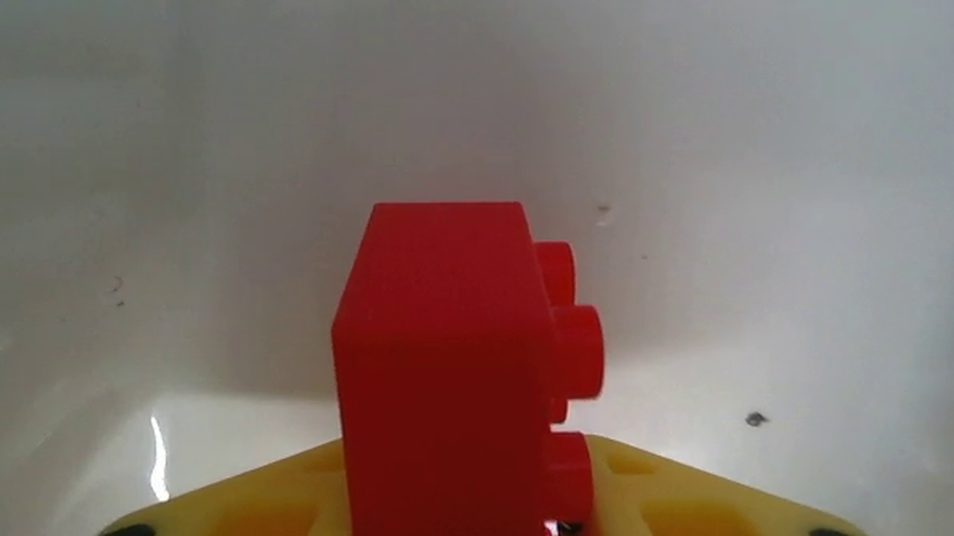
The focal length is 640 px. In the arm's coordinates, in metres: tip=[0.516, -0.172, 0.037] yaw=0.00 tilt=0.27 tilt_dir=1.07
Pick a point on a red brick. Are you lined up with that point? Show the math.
Red brick: pixel (448, 390)
Spot straight below the gripper: (482, 463)
Gap right in the image ~ -0.007 m
Gap up in the image ~ 0.028 m
Image right, in the arm's axes = (cos(yaw), sin(yaw)) = (cos(0.00), sin(0.00)) = (1.000, 0.000)
Image up, in the arm's axes = (-sin(yaw), cos(yaw)) = (0.000, 1.000)
Move = gap right * image right + gap up * image up = -0.007 * (1.000, 0.000) + 0.028 * (0.000, 1.000) = (-0.007, 0.028) m
Target = tip + move = (0.516, -0.172) + (-0.007, 0.028) = (0.509, -0.144) m
Length of the move = sqrt((-0.007)**2 + 0.028**2) = 0.029 m
Lined up (within 0.02 m)? 0.029 >= 0.02, so no
